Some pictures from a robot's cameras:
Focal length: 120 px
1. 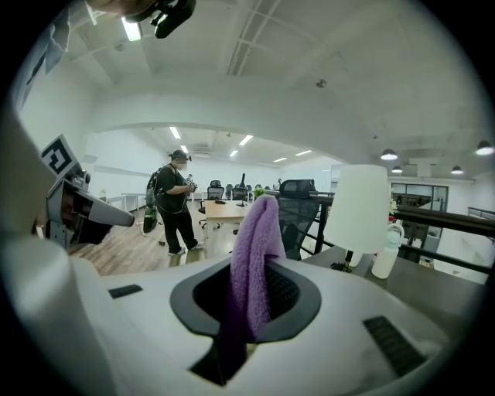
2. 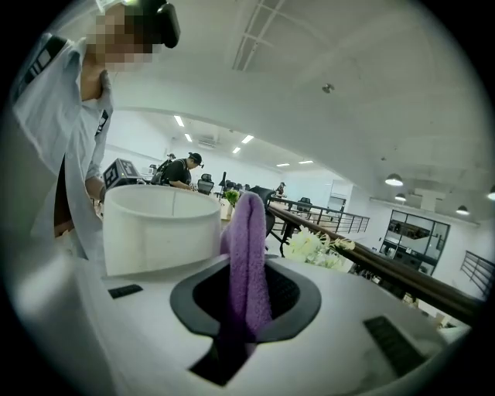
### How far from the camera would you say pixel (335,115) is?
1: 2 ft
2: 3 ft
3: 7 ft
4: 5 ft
3

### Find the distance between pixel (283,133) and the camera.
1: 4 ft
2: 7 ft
2

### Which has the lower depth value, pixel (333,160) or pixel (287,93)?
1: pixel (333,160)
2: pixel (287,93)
2

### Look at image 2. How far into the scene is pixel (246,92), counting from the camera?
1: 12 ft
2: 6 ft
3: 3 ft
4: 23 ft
2

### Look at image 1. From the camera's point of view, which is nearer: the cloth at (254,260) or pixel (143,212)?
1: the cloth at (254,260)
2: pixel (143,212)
1

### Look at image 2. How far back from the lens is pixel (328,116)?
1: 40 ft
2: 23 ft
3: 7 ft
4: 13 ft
3

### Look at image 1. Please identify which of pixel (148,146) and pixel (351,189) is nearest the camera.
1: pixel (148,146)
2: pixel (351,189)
2

